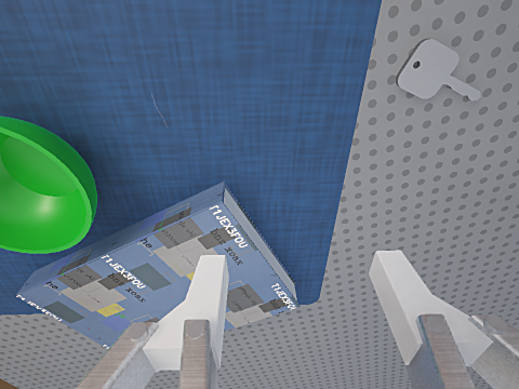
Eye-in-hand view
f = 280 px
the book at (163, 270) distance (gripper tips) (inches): 6.0
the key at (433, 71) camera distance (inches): 6.4
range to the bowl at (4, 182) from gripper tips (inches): 8.2
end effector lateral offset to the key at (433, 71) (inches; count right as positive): 3.5
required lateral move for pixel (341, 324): right
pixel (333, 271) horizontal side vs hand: right
